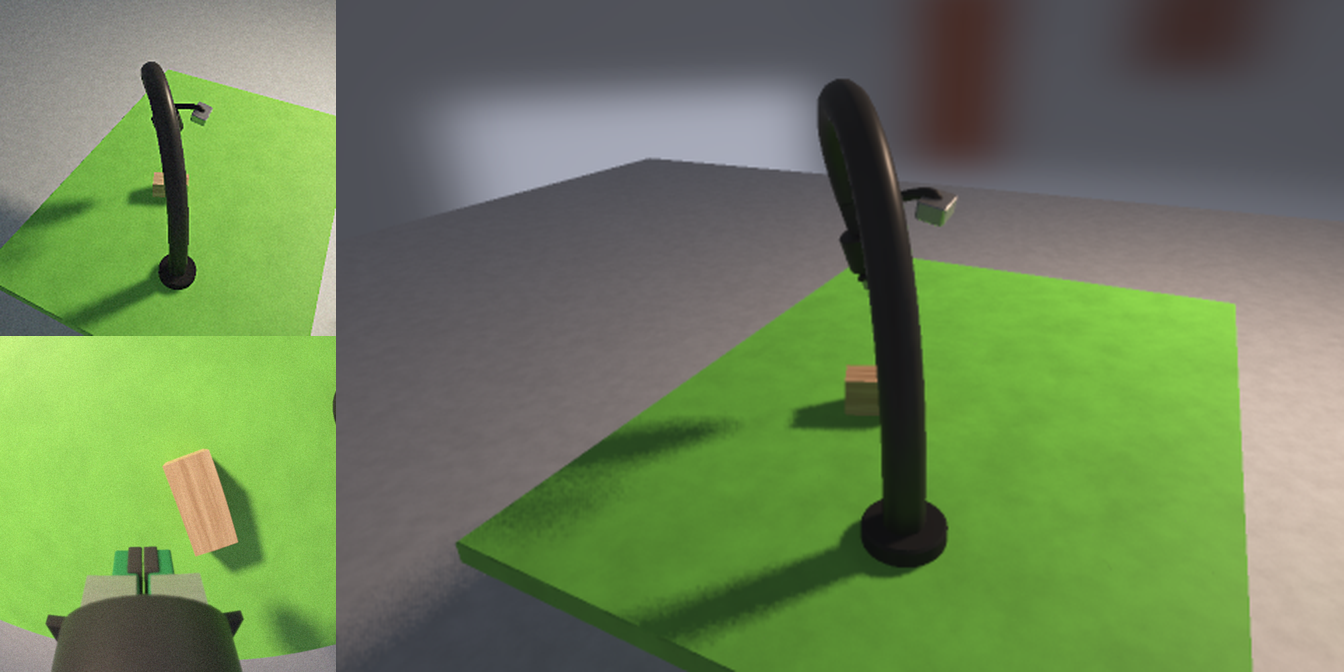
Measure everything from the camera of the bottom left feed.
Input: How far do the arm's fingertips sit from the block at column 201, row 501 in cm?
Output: Around 10.8 cm, I'd say.
